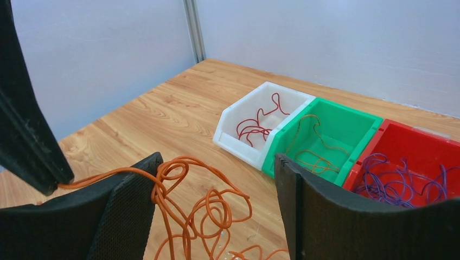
Which side border of the image, right or left, has less space between it and the green plastic bin near (x=347, y=128)? right
If you cut the picture in two and binned the half without the part of the red plastic bin near (x=400, y=141), which half, left or right, did you bin? left
